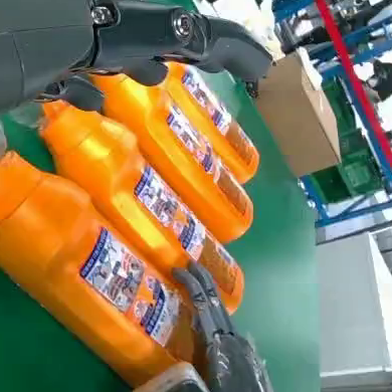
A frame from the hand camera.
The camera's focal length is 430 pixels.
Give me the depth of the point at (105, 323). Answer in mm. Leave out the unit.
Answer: 305
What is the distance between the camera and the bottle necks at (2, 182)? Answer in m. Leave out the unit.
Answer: 0.274
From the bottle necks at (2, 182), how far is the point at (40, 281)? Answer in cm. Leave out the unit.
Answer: 7.0
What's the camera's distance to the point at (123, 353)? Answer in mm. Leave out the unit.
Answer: 316
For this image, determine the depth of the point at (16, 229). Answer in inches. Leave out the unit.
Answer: 10.9
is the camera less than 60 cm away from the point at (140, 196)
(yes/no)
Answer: Yes.
